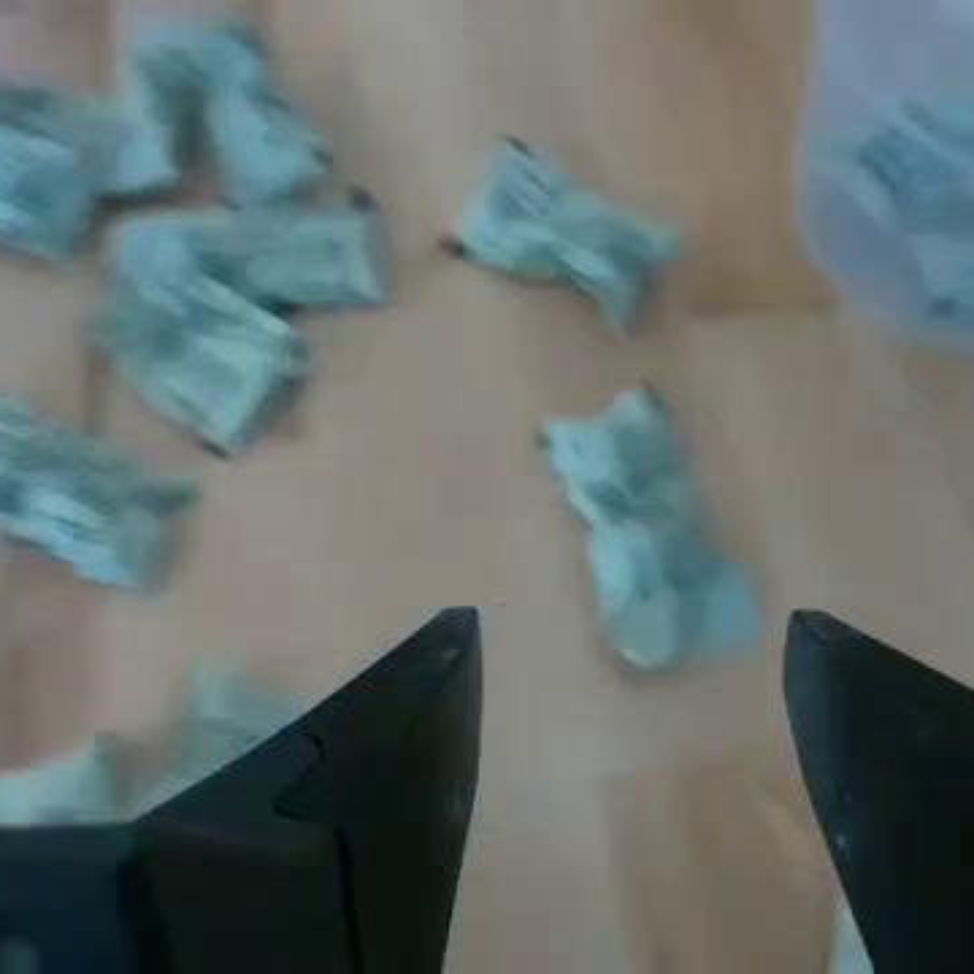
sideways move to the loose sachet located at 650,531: Right by 0.8 cm
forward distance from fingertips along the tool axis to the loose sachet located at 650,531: 6.0 cm
